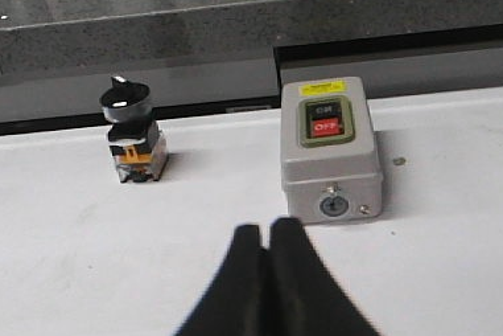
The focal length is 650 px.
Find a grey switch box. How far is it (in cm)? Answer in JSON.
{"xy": [333, 177], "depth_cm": 37.5}
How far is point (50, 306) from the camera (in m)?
0.367
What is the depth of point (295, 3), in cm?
48.4
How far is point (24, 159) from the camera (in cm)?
51.9
